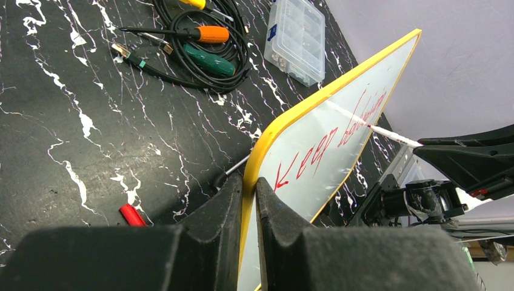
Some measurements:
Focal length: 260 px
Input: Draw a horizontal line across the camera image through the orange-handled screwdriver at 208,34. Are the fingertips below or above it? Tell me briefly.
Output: In the camera image, the fingertips are below the orange-handled screwdriver at 208,34.
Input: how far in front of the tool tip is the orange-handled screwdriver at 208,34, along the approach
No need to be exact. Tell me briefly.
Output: 0.32 metres forward.
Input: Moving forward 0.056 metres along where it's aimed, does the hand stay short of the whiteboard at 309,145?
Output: No
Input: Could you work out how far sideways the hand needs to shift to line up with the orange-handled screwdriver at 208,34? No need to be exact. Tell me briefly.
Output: Looks like 0.07 metres left.
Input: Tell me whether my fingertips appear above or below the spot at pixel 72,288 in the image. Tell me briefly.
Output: In the image, the fingertips are above the spot at pixel 72,288.
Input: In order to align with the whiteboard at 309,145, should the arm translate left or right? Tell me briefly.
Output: Right, I think.
